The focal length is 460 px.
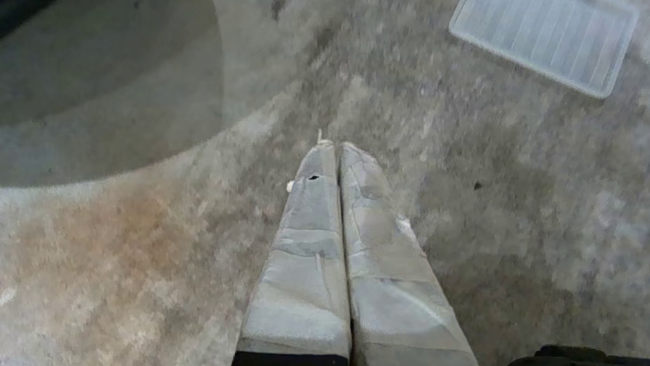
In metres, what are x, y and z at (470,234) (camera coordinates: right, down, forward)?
(0.205, 0.075, 0.671)

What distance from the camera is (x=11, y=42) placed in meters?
0.692

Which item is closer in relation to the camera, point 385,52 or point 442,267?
point 442,267

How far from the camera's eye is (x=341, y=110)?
705 millimetres

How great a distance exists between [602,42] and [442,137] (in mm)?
319

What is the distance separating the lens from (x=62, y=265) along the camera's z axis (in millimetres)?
615

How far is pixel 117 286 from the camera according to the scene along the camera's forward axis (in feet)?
2.013

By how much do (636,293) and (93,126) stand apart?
82.2 centimetres

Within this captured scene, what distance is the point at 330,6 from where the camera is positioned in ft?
2.465

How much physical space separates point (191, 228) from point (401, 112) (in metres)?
0.359

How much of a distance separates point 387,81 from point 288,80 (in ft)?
0.509

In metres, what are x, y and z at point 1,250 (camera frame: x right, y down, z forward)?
(-0.461, 0.096, 0.614)

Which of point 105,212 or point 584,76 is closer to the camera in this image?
point 105,212

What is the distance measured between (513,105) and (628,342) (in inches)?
14.46

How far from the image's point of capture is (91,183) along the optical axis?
0.648 metres

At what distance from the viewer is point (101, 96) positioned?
683 mm

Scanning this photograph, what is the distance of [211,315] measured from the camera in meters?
0.614

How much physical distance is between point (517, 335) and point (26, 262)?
2.261 feet

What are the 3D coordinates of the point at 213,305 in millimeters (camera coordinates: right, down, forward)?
(-155, 169, 617)

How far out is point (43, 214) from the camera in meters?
0.631
